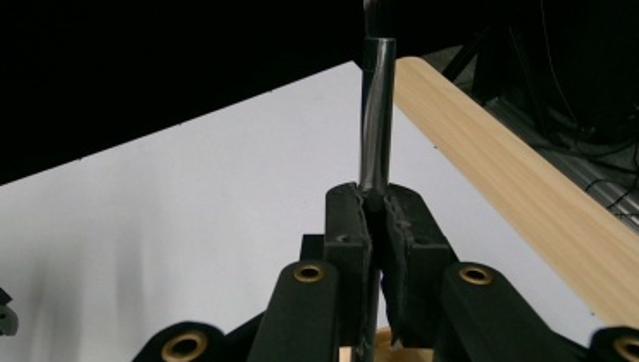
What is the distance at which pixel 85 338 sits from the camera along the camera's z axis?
0.314m

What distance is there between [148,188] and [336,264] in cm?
39.1

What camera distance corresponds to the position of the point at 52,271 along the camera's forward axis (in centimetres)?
36.6

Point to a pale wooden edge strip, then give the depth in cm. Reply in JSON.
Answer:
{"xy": [519, 178], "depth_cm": 37.4}

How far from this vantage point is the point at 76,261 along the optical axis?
0.370m

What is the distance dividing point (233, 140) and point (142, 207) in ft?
0.410

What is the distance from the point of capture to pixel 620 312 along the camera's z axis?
27.7cm

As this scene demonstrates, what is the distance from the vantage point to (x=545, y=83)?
121.9 centimetres

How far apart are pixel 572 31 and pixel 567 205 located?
996mm

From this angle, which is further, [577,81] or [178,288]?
[577,81]

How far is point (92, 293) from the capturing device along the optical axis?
0.342 metres

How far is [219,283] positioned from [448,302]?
0.290 metres

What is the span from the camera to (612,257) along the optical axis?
1.003 feet

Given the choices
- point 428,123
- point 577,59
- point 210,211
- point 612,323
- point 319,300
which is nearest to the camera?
point 319,300

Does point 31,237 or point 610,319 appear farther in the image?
point 31,237

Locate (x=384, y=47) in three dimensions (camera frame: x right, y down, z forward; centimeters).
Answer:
(1.6, -3.2, 9.1)

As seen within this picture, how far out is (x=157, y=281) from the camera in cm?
33.9

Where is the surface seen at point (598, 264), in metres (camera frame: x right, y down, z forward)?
(0.235, 0.070, 0.304)
